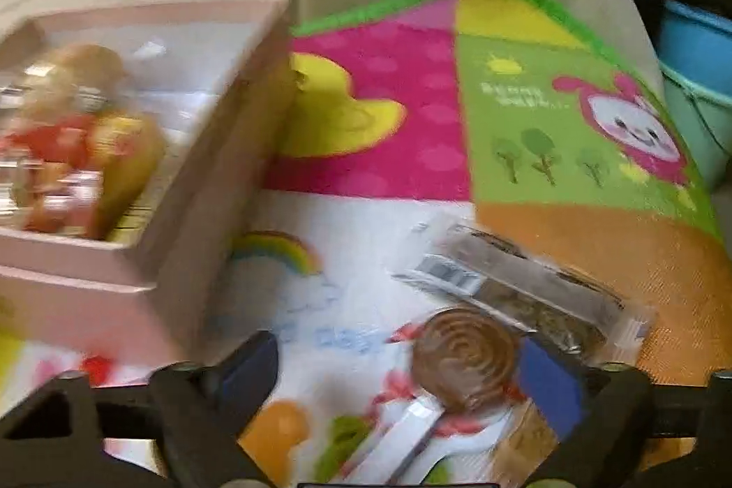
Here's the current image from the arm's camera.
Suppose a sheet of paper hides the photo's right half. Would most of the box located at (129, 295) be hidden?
no
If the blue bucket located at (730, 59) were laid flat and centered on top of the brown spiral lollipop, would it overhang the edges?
yes
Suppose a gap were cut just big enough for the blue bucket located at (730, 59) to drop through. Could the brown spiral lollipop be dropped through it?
yes
